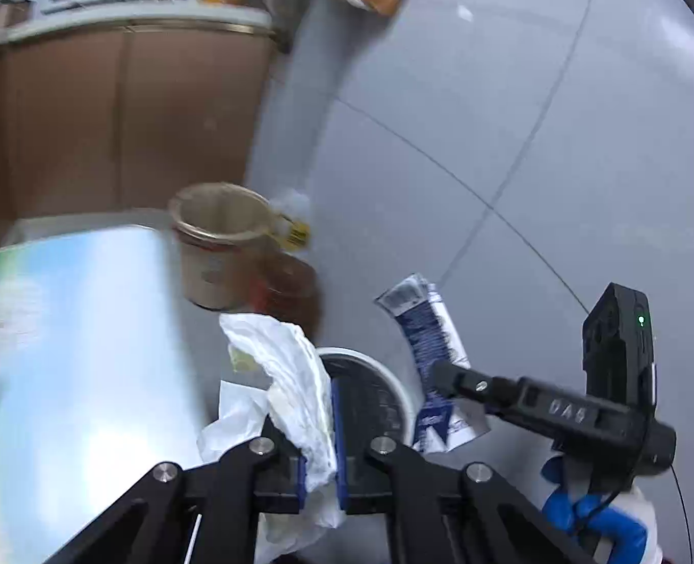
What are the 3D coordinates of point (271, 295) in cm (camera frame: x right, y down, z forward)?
(-16.9, 2.8, 68.4)

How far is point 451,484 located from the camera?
0.214 ft

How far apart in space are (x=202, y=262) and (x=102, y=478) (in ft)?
2.050

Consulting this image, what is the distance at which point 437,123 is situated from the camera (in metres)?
0.456

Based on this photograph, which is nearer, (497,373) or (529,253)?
(529,253)

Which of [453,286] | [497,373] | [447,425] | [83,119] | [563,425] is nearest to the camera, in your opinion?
[563,425]

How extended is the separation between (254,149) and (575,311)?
3.125 ft

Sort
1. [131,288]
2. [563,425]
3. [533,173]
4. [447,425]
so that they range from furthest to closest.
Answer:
[533,173], [131,288], [447,425], [563,425]

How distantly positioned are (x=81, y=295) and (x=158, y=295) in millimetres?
85

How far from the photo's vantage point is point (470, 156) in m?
0.409

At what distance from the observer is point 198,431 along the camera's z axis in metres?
0.190

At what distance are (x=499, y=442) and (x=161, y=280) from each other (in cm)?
46.7

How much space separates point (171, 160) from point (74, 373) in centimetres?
88.3

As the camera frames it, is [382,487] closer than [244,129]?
Yes

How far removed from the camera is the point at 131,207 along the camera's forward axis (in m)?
0.874

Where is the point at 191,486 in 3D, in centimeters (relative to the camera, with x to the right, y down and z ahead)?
(-3.8, 5.1, 5.9)

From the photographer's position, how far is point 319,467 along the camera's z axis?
3.20 inches

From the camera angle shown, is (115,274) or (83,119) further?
(83,119)

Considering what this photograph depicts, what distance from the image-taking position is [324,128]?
80.1 centimetres

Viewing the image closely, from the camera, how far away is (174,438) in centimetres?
17.9

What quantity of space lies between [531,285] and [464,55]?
1.220 feet

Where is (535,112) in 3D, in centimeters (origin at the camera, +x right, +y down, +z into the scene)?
(24.4, -21.9, 30.5)

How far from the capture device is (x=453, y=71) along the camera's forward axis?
409 millimetres
